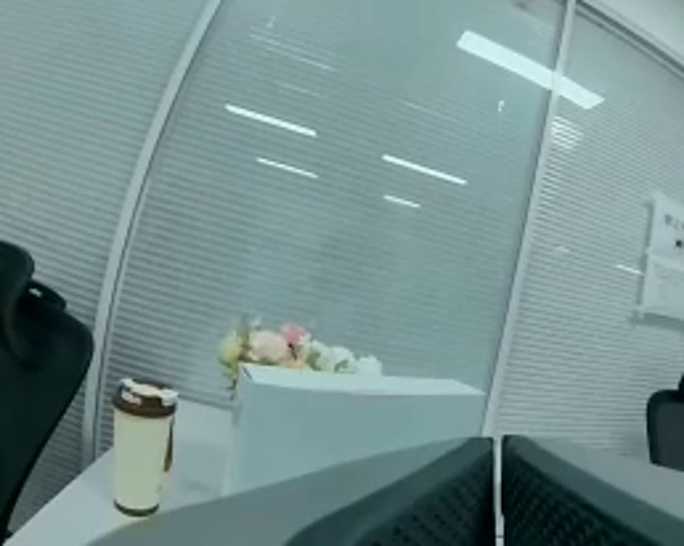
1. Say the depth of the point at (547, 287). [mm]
1196
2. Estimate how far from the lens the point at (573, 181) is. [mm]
1203
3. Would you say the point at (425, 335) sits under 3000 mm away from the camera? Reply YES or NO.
YES
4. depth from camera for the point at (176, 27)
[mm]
1135
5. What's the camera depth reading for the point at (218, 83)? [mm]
1145
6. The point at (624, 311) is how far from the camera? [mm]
1217
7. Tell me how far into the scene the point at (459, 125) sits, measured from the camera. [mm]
1182
